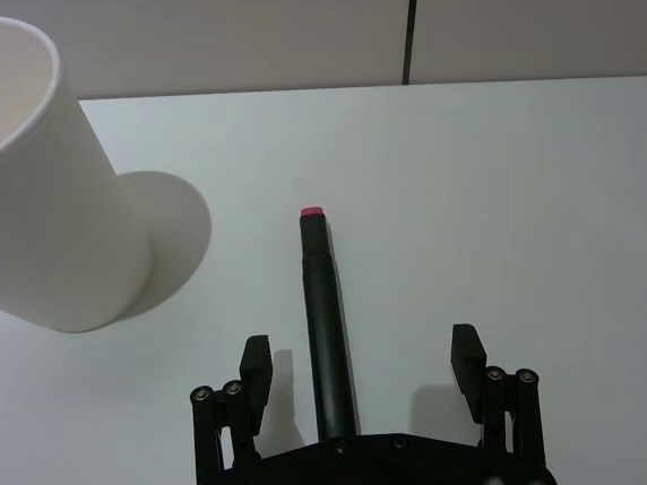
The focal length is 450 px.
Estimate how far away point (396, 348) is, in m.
0.197
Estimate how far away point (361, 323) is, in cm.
20.3
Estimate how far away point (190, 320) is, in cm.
20.5
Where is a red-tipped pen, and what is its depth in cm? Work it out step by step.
Pixel: (321, 304)
Edges: (308, 324), (342, 321)
Size in the image = √((342 - 308)² + (324 - 321)²) = 34 px
Actual size ≈ 1.4 cm
Distance = focal length × actual size / size in the image = 450 × 1.4 / 34 = 18.5 cm
